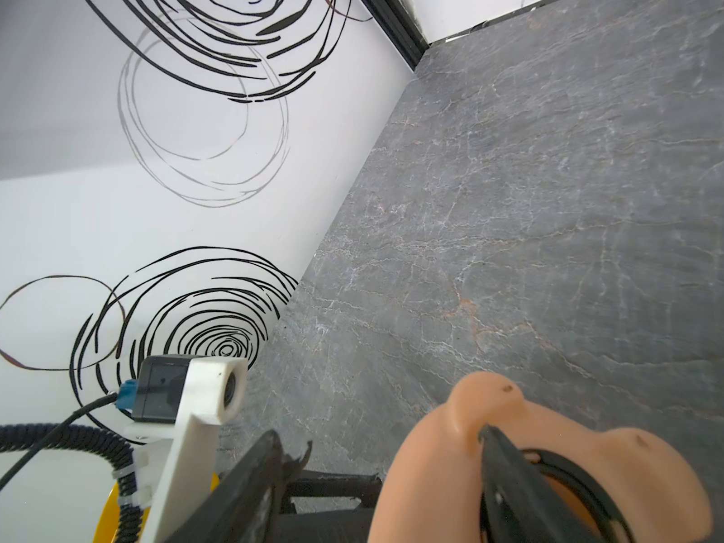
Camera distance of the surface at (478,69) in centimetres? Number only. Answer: 33.1
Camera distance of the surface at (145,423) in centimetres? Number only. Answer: 16.1
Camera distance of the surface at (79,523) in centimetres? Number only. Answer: 46.0
